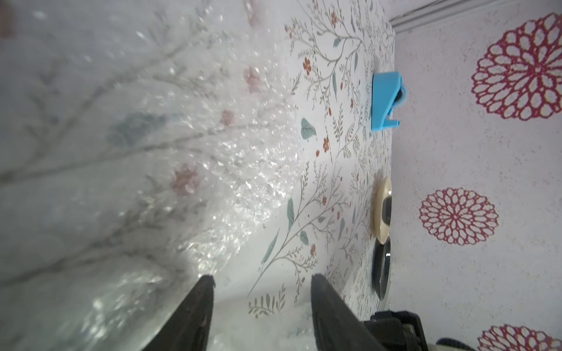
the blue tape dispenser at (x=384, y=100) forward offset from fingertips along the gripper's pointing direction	307 mm.
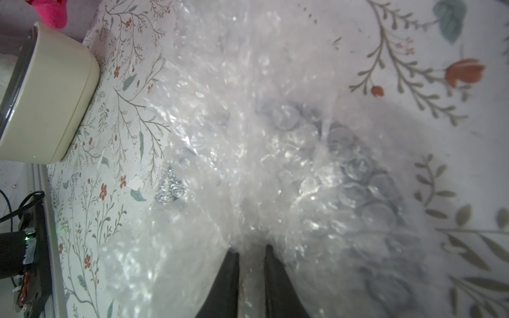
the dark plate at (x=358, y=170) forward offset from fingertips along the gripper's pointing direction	15 mm.
